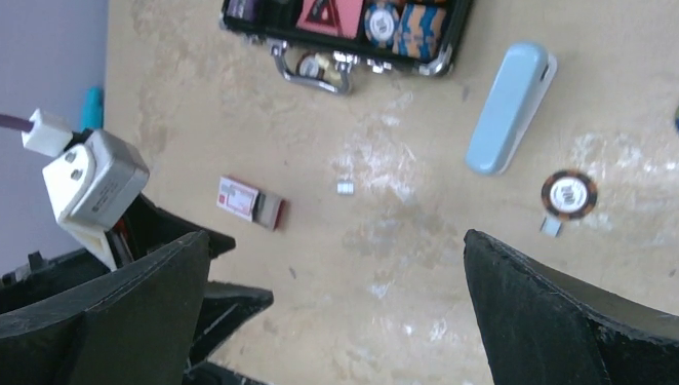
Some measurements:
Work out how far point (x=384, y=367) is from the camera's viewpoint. 17.5 in
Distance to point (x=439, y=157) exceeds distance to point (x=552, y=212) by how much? 2.2 in
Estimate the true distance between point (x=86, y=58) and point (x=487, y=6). 28.0 in
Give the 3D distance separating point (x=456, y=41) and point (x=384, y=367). 12.4 in
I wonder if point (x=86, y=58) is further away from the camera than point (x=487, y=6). Yes
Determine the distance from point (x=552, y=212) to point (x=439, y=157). 4.2 in
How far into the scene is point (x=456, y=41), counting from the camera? 15.2 in
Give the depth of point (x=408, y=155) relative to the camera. 17.0 in
